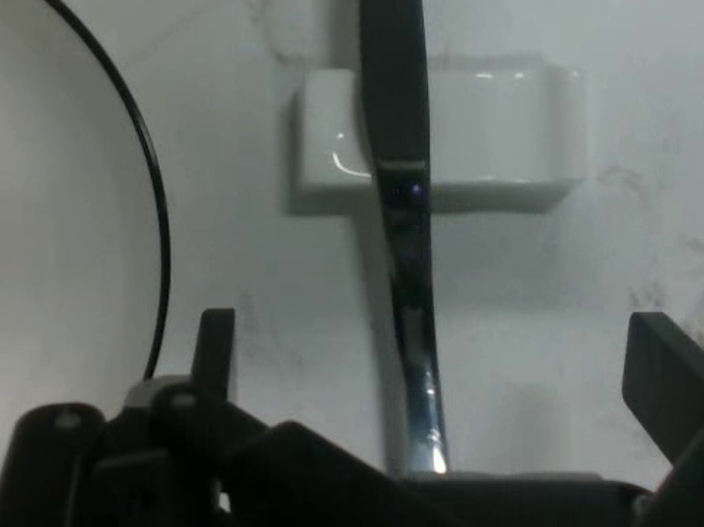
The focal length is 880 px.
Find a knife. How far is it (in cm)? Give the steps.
Position in the image: (396, 179)
Opposite edges: (369, 153), (430, 150)
Apparent size = sqrt((430 - 369)^2 + (153 - 150)^2) = 61 px
Actual size ≈ 1.5 cm
Distance from the camera = focal length * actual size / apparent size = 880 * 1.5 / 61 = 21.6 cm
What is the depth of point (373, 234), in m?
0.230
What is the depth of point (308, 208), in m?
0.231
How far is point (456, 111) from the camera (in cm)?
21.8
